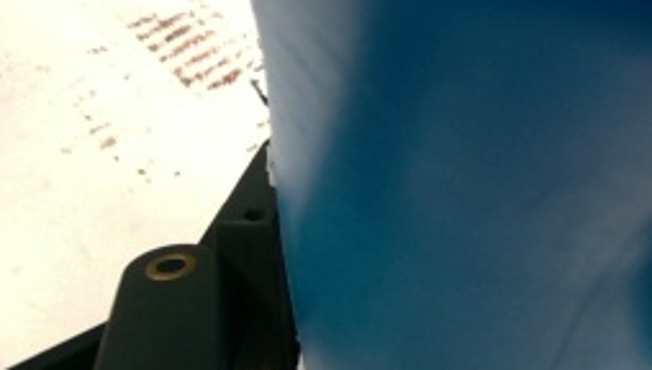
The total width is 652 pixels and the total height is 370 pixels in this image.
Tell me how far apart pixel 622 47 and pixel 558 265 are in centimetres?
2.6

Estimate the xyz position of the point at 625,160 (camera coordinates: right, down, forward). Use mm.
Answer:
(28, -2, 50)

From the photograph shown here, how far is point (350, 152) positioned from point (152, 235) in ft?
0.503

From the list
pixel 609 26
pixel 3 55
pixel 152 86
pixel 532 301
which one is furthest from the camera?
pixel 3 55

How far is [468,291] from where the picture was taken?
0.063 m

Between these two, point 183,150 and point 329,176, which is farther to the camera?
point 183,150

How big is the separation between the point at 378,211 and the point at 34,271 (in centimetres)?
16.8

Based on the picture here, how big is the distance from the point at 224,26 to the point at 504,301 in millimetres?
238

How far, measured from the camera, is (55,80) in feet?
0.835

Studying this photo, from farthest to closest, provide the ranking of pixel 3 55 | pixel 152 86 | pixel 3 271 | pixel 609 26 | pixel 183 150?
pixel 3 55, pixel 152 86, pixel 183 150, pixel 3 271, pixel 609 26

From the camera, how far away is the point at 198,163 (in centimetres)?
21.8

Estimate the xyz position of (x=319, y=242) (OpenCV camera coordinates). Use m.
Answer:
(-0.001, 0.007, 0.070)

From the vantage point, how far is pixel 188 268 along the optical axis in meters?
0.075

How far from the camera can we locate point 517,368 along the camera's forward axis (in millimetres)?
69

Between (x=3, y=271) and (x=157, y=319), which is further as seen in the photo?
(x=3, y=271)

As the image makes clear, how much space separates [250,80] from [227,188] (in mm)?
59

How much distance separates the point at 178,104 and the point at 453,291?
19.7 cm

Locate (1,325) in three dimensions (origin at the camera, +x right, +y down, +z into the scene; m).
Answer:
(-0.096, 0.041, 0.184)

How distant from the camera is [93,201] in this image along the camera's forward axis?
0.210 metres

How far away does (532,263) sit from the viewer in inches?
2.32

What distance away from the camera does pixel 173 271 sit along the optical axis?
7.7cm

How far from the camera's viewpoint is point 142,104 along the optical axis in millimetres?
242

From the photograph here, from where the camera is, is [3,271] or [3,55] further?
[3,55]
